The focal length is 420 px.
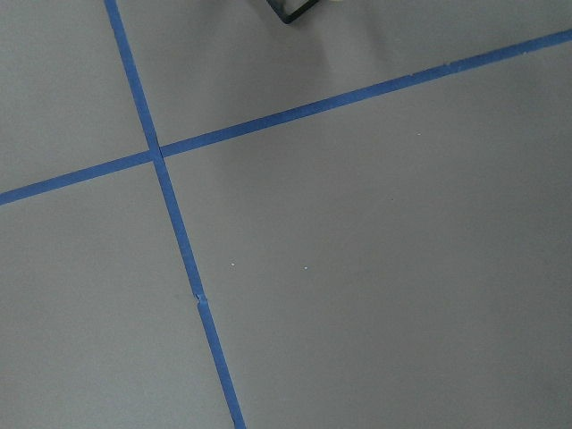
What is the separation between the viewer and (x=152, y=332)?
379 mm

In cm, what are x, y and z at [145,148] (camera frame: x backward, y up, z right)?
(-36.8, 6.0, -12.5)

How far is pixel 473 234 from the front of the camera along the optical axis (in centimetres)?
37.4

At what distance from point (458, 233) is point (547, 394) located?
17.4 centimetres

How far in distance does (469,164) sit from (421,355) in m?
0.179

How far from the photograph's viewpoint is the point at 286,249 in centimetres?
37.5

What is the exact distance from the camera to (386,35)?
36.3cm

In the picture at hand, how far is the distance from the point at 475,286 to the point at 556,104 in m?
0.177

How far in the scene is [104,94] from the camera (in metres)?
0.365

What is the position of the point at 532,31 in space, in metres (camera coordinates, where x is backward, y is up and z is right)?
(-0.363, 0.163, 0.216)

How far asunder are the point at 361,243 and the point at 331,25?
7.62 inches

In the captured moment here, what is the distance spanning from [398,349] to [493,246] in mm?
127

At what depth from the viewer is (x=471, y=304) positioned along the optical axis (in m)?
0.379

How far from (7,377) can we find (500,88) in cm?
51.7

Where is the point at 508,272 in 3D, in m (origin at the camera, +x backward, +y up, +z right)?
(-0.377, -0.050, 0.202)

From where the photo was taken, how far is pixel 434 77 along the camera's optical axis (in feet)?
1.199

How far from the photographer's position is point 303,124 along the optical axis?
367 mm

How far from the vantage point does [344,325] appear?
379mm
